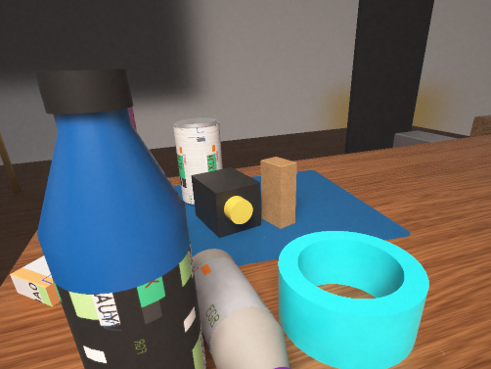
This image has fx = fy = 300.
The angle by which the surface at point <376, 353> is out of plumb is 0°.
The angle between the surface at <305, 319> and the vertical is 0°.
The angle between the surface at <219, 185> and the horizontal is 0°.
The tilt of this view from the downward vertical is 70°.
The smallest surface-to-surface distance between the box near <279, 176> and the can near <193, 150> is 9 centimetres.
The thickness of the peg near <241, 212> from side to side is 3 centimetres.
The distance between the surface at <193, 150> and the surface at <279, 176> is 14 centimetres.
